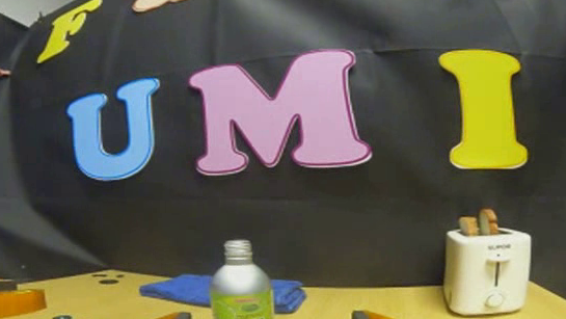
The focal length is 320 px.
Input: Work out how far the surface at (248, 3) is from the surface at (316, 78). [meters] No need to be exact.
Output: 0.30 meters
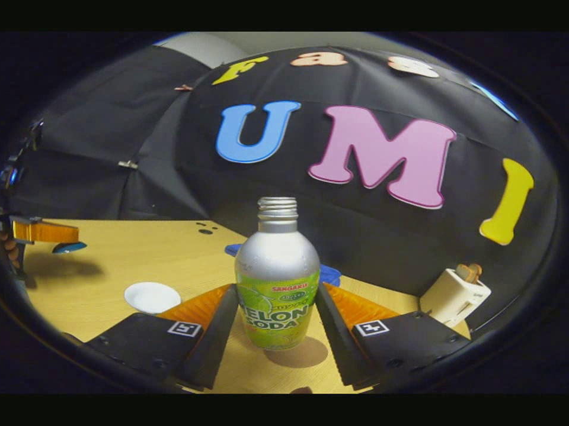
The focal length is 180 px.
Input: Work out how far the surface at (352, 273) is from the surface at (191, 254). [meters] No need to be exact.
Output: 0.49 meters
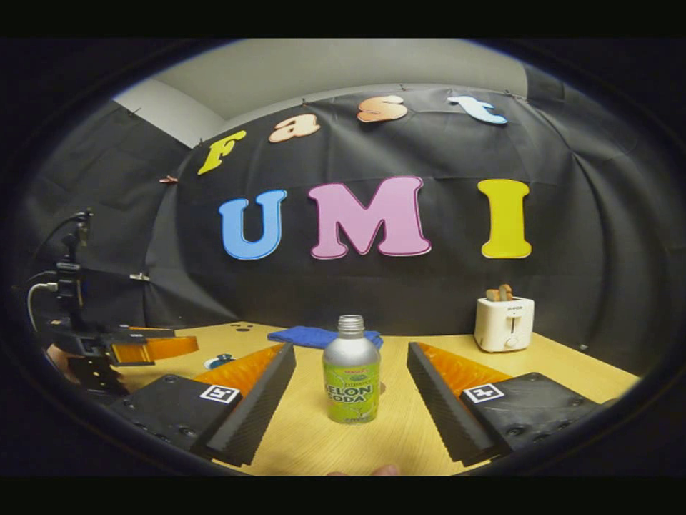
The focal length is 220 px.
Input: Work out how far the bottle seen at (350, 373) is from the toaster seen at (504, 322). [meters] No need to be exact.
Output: 0.43 meters
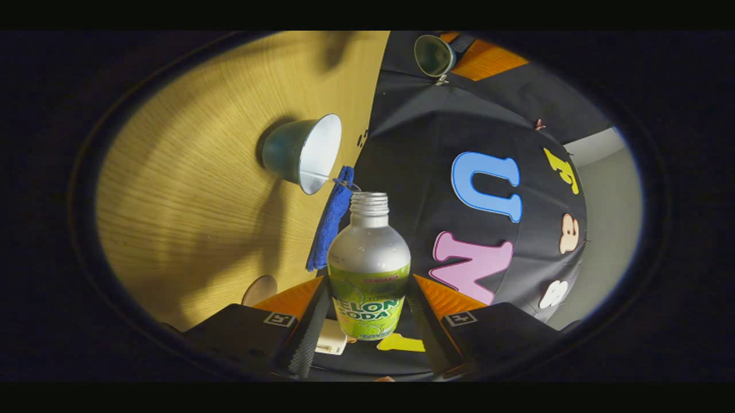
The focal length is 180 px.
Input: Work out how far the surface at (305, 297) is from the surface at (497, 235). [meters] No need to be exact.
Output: 0.67 meters
